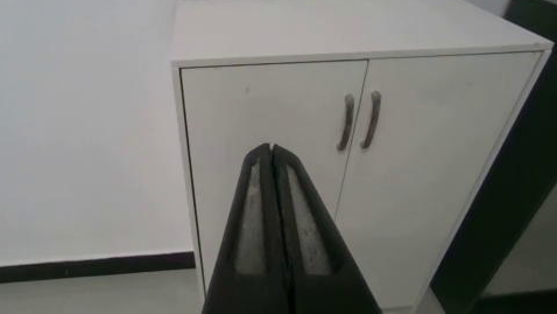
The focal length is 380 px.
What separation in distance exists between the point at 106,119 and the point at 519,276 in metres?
0.946

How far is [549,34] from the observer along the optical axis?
26.99 inches

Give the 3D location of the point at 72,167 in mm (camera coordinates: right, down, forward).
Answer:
(-449, 22, 793)

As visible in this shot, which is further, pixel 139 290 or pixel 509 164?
pixel 139 290

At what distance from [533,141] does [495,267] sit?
275 millimetres

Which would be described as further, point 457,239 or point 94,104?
point 457,239

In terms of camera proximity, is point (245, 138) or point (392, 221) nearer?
point (245, 138)

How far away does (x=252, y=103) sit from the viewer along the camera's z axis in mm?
481

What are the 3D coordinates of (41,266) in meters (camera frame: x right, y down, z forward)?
(-0.629, 0.290, 0.942)

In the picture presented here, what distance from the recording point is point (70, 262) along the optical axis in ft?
3.123

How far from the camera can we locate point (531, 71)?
553 millimetres

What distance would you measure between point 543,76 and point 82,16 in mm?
787

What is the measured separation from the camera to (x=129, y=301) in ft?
3.146

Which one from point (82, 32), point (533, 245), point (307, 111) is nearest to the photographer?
point (307, 111)

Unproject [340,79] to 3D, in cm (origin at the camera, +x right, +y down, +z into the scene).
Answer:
(7.6, -9.5, 49.2)

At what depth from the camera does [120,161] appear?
80.9cm

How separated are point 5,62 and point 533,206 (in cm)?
97.6

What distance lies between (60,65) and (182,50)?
0.364 metres

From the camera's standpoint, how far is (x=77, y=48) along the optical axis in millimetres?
654

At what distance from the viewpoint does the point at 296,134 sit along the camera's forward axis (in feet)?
1.732

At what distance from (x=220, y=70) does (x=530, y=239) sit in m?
0.705

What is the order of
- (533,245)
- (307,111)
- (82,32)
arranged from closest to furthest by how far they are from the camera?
(307,111) < (82,32) < (533,245)

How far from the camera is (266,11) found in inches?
23.21
